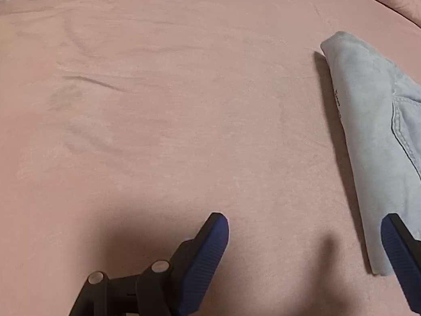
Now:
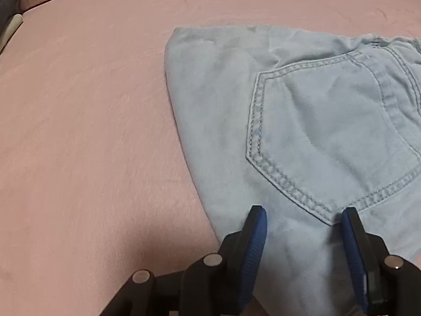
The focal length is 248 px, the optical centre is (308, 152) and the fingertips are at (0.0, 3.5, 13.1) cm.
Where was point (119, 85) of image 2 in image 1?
[274, 55]
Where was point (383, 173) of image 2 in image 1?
out of view
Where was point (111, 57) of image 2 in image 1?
[264, 30]
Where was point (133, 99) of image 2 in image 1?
[287, 72]
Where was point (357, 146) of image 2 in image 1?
out of view
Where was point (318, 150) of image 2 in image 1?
[417, 151]
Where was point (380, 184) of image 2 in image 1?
out of view
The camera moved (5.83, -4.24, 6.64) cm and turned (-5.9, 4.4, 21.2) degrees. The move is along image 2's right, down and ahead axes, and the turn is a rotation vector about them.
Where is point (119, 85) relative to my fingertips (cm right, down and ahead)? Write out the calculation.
In image 1: (274, 55)
Lens distortion: too large to triangulate
Depth ≈ 14.2 cm
Right of the camera ≈ -14.3 cm
Down from the camera ≈ -5.1 cm
From the fingertips = (right, down, depth) - fingertips = (-14.3, -5.1, 14.2) - (0.0, 3.5, 13.1) = (-14.3, -8.6, 1.1) cm
Between the fingers? no
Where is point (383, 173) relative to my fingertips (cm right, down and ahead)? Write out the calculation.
In image 1: out of view, so can't triangulate
Depth ≈ 14.6 cm
Right of the camera ≈ 4.6 cm
Down from the camera ≈ 1.2 cm
From the fingertips = (right, down, depth) - fingertips = (4.6, 1.2, 14.6) - (0.0, 3.5, 13.1) = (4.6, -2.3, 1.5) cm
Between the fingers? no
